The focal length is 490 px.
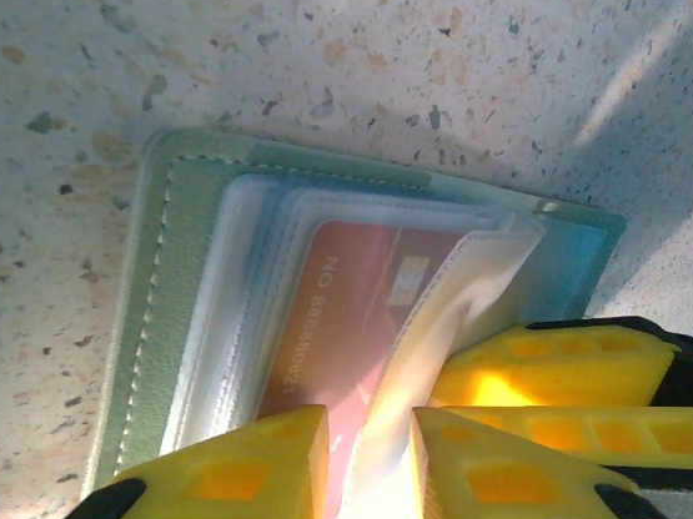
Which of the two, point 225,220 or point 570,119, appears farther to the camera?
point 570,119

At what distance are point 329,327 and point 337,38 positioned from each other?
0.05 metres

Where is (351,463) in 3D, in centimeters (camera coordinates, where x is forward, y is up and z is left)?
(11.7, -4.9, -0.1)

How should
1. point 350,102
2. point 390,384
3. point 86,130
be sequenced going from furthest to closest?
point 390,384
point 350,102
point 86,130

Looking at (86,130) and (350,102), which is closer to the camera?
(86,130)

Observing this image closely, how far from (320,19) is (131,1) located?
0.03 meters

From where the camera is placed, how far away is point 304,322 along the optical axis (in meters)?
0.09

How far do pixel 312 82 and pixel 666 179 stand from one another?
0.17 meters

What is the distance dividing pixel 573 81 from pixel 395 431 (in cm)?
10.1

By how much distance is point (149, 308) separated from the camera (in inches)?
3.06

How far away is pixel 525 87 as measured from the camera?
0.360 ft

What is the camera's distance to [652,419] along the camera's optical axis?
10.0 centimetres

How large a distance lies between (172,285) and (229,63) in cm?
3.5

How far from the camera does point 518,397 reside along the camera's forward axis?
5.06 inches

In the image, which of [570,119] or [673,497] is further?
[570,119]

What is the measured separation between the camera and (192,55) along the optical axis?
0.07 meters

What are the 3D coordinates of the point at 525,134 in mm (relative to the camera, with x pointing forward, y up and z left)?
(117, 31, -44)

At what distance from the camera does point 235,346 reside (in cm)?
8.4

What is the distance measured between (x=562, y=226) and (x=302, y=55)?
0.10 m

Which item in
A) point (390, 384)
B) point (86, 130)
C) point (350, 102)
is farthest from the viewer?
point (390, 384)

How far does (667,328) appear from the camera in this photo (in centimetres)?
28.8

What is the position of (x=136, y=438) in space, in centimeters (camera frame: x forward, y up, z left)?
(8.8, -3.2, 3.7)

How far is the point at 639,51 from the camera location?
0.435ft
